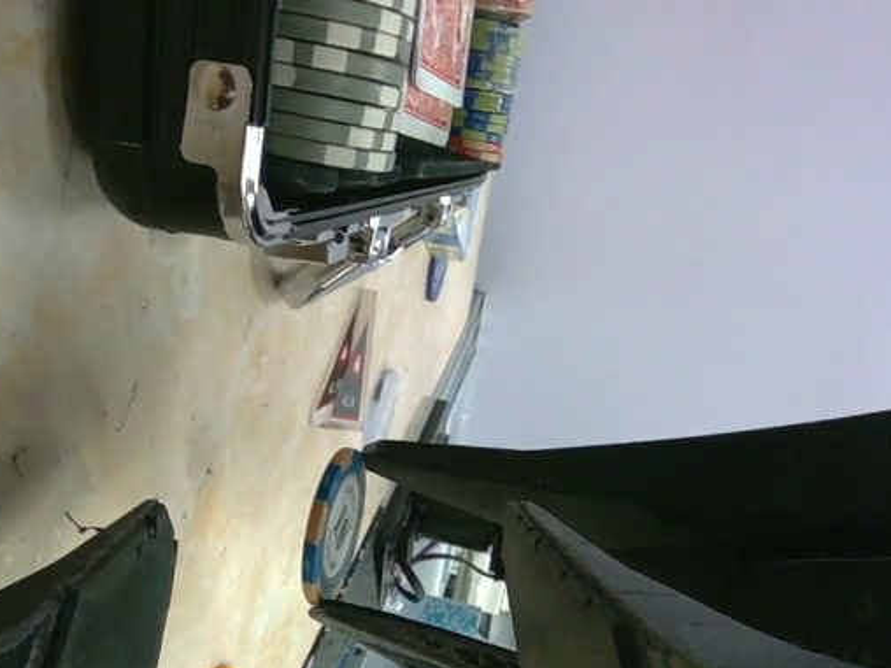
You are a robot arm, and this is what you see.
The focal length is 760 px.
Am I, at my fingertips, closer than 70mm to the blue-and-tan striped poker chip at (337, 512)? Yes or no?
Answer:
yes
